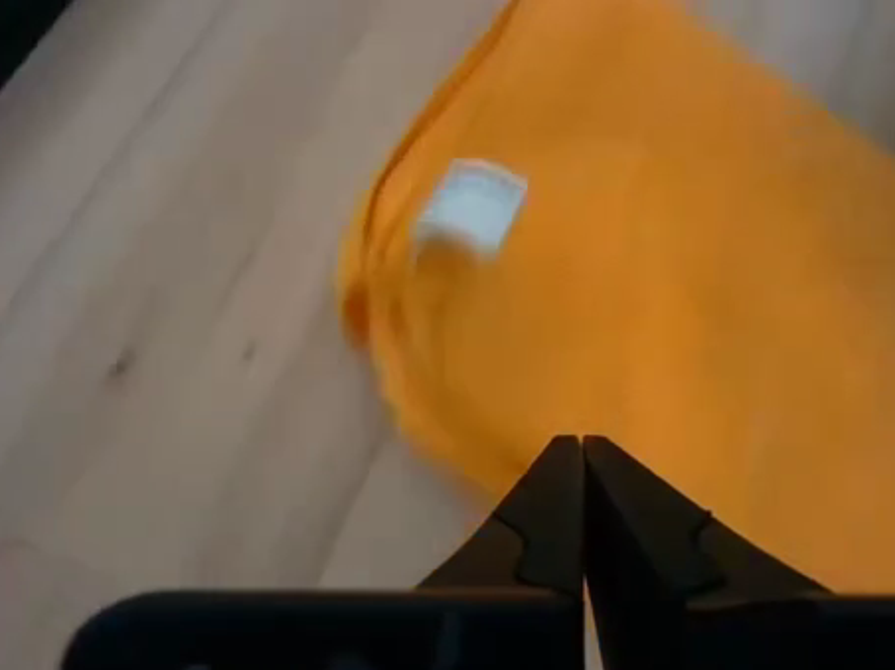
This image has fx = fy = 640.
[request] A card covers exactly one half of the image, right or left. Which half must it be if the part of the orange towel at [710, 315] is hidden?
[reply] Right.
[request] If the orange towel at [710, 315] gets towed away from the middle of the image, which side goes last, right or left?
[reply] Left.
